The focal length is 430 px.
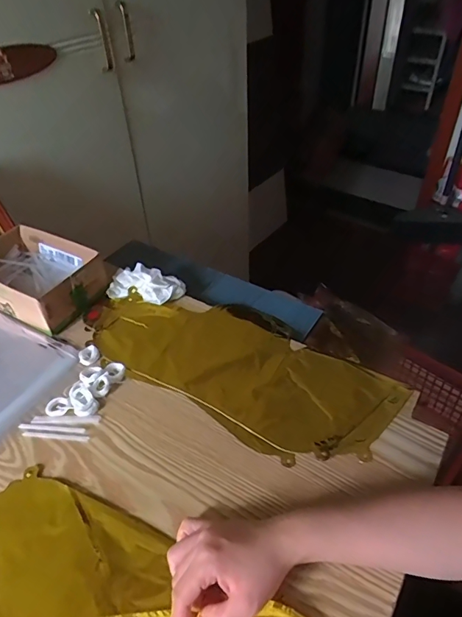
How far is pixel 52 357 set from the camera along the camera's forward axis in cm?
58.7

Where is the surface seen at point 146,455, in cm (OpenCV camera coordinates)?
(-9.4, 16.4, 47.9)

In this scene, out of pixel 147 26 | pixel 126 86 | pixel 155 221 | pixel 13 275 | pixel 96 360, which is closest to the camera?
pixel 96 360

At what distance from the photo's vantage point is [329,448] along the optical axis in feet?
1.556

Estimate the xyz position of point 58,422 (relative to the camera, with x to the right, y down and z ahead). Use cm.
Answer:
(-20.6, 13.5, 51.0)

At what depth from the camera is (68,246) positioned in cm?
69.1

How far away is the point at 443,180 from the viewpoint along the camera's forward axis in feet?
7.147

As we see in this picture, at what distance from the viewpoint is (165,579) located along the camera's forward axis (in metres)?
0.381

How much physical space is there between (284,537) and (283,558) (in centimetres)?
1.5

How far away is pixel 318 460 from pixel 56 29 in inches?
35.59

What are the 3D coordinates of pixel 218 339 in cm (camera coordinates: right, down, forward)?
(-1.7, 4.3, 59.9)

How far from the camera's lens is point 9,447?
1.607 feet

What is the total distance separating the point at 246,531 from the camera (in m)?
0.368

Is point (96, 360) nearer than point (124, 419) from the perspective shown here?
No

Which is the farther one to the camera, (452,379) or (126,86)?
(126,86)

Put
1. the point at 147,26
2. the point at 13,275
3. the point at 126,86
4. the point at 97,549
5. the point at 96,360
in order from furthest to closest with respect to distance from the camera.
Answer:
the point at 126,86 > the point at 147,26 > the point at 13,275 > the point at 96,360 > the point at 97,549

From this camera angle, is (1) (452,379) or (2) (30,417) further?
(1) (452,379)

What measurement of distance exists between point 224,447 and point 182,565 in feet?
0.452

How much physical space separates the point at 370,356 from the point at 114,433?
69.0cm

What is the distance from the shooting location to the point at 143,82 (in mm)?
1012

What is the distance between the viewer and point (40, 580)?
388 mm

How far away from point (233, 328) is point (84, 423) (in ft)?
0.775

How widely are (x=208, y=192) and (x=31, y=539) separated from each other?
124.7 cm
